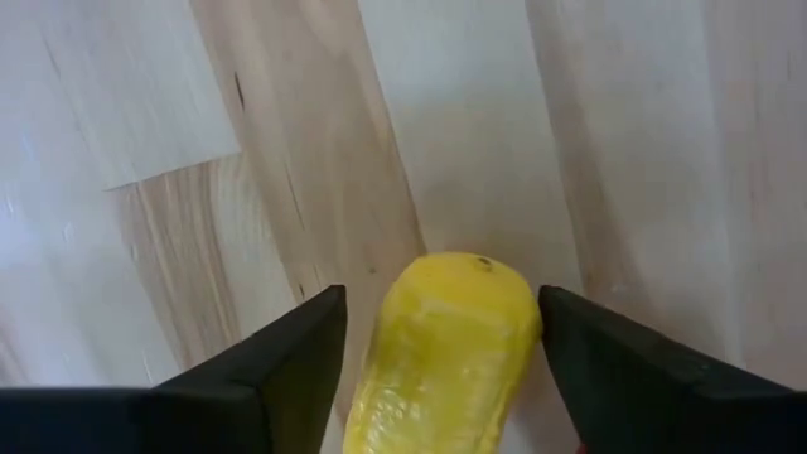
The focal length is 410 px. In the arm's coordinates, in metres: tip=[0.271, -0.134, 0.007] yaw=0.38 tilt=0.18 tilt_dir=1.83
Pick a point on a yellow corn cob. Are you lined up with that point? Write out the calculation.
Yellow corn cob: at (458, 323)
Going straight down, the gripper lands at: (444, 302)
Error right in the picture ~ 0.001 m
Error up in the picture ~ 0.002 m
Picture right, in the arm's axes = (cos(yaw), sin(yaw)) = (cos(0.38), sin(0.38)) = (0.929, 0.371)
Picture up, in the arm's axes = (-sin(yaw), cos(yaw)) = (-0.371, 0.929)
Move = error right * picture right + error up * picture up = 0.001 * (0.929, 0.371) + 0.002 * (-0.371, 0.929) = (0.000, 0.002) m
Goal = tip + move = (0.271, -0.134) + (0.000, 0.002) = (0.271, -0.132) m
Length of the move = sqrt(0.000**2 + 0.002**2) = 0.002 m
Lined up (within 0.02 m)? 0.002 < 0.02, so yes
